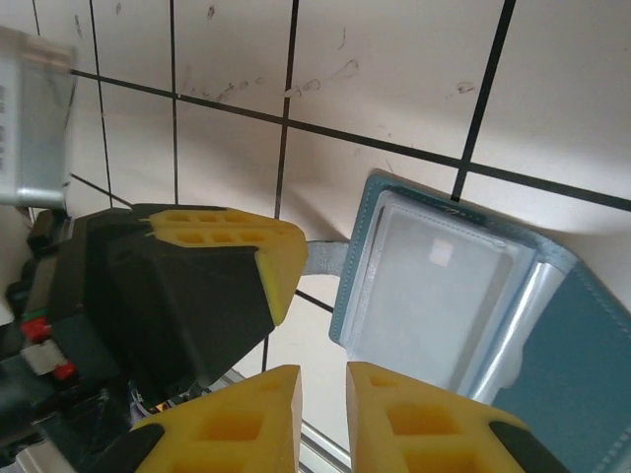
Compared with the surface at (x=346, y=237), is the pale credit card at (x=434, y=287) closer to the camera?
yes
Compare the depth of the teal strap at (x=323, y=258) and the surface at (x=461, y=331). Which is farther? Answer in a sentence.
The teal strap at (x=323, y=258) is the farther one.
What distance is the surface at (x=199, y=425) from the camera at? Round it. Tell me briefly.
About 7 centimetres.
